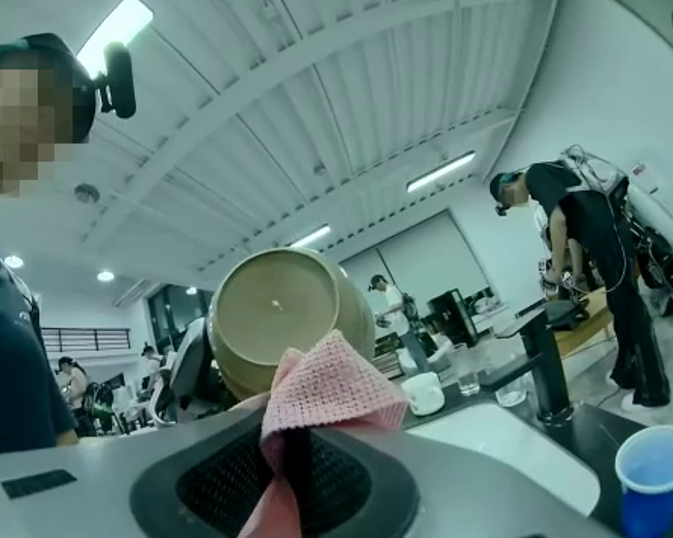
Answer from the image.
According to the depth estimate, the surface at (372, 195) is 12.4 ft from the camera.
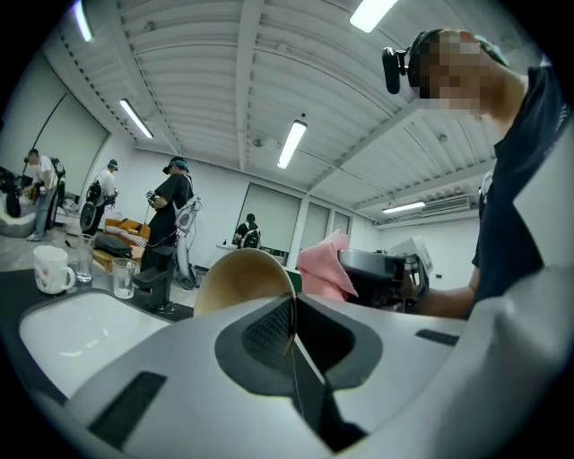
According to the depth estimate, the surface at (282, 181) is 12.0 ft from the camera.
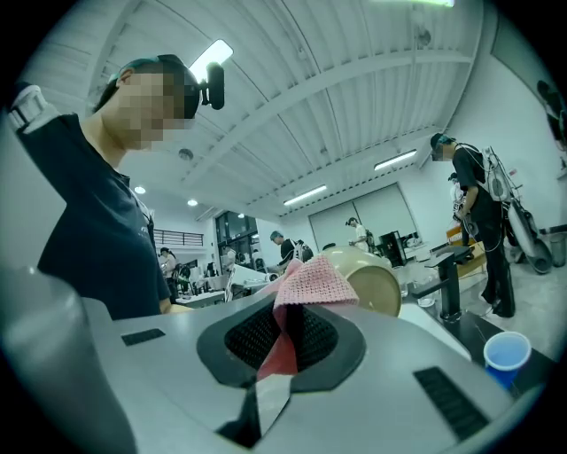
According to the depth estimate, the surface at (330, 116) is 5.5 ft from the camera.
